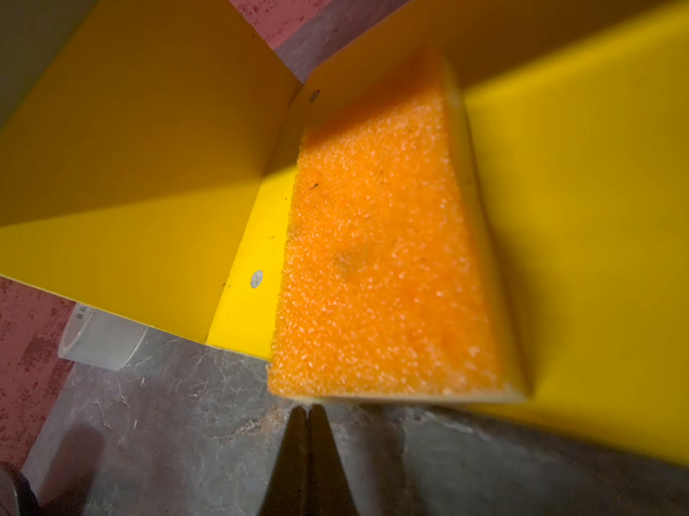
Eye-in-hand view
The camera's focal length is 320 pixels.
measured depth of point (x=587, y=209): 3 in
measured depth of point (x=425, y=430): 4 in
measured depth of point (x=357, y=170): 5 in
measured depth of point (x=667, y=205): 3 in
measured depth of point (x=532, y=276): 3 in
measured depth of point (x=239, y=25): 8 in
